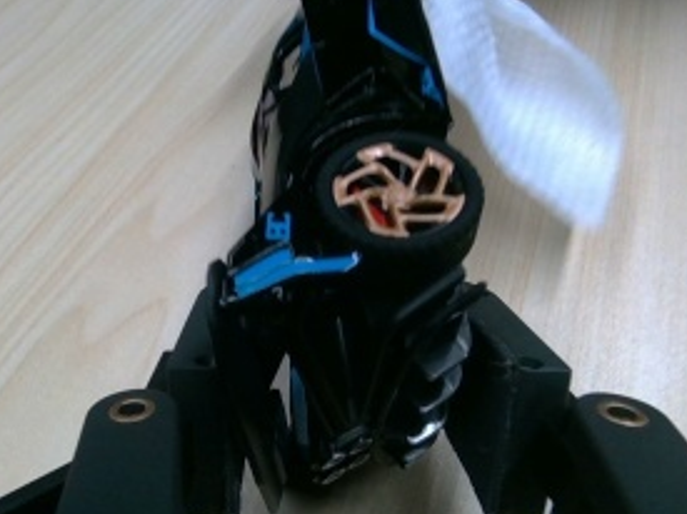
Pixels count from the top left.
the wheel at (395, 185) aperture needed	2 cm.
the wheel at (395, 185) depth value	8 cm.
